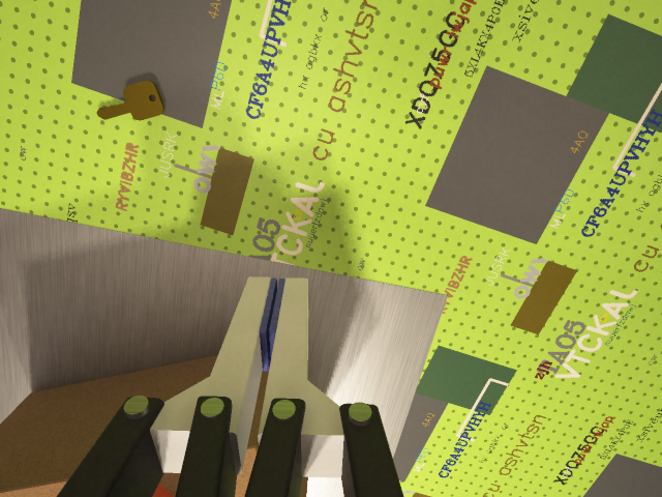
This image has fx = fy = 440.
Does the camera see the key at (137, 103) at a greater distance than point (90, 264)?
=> No.
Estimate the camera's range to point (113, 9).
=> 24.8 cm.
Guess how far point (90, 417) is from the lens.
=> 29.4 cm.
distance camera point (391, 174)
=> 27.8 cm.
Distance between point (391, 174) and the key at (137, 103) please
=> 15.9 cm.
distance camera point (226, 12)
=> 24.7 cm.
